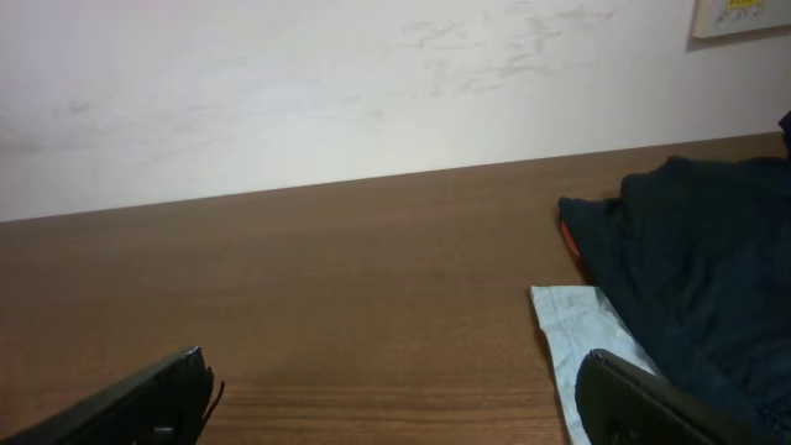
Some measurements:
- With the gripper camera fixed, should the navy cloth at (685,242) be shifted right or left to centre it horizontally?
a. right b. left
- b
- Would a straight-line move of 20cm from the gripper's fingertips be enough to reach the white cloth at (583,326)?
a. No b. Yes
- a
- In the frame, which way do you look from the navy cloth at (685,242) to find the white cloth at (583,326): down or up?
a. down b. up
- a
